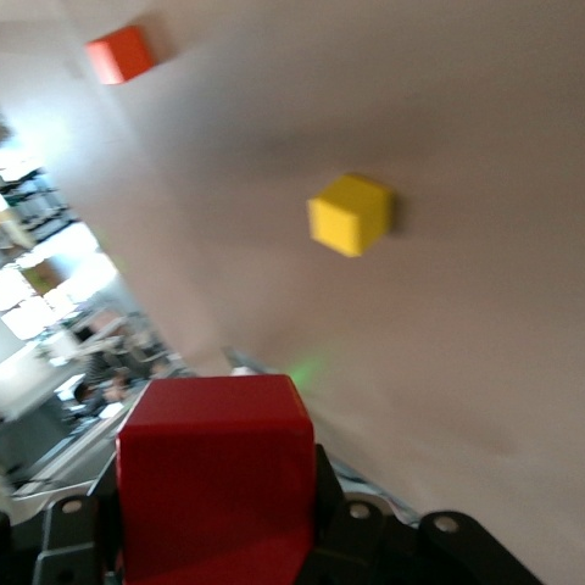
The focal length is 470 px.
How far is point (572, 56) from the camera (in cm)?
25.1
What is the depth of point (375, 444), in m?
0.790
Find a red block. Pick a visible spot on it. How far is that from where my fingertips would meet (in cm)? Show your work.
Where the fingertips would meet: at (228, 466), depth ≈ 16.4 cm
Red block: at (216, 451), depth ≈ 12.3 cm
Forward = object depth − fingertip depth = 12.3 − 16.4 = -4.1 cm
Right of the fingertips ≈ 0.0 cm
Down from the fingertips ≈ -1.9 cm
Straight-line distance = √(forward² + right² + down²) = √((-4.1)² + 0.0² + (-1.9)²) = 4.5 cm
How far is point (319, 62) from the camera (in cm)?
37.8
